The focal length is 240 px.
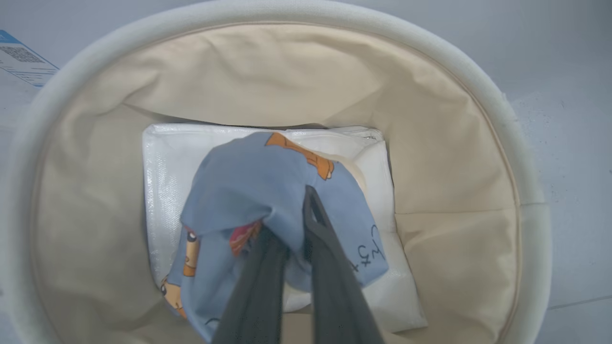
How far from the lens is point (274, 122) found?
0.845 feet

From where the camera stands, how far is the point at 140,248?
21.7 centimetres

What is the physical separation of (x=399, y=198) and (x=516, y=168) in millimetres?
109

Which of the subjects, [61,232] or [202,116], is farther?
[202,116]

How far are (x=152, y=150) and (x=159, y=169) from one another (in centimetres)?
1.9

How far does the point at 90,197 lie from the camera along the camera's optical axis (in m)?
0.18

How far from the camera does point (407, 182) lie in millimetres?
231

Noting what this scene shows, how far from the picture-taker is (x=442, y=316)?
18.4 centimetres

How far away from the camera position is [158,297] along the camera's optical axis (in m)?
0.21

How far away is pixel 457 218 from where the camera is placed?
0.18 meters

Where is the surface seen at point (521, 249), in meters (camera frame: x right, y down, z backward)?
(0.135, 0.052, -0.141)

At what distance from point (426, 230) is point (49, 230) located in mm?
279

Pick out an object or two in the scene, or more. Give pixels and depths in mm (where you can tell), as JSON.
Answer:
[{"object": "basket", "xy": [287, 11], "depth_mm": 157}, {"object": "bear-print garment", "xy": [249, 187]}, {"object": "white sheet", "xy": [163, 158], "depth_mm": 228}]

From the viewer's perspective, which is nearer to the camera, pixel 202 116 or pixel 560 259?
pixel 202 116

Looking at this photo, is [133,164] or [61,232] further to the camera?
[133,164]

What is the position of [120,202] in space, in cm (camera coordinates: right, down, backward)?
(-16.3, 3.2, -20.4)

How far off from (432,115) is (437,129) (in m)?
0.01

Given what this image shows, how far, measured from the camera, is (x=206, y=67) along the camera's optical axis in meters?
0.18
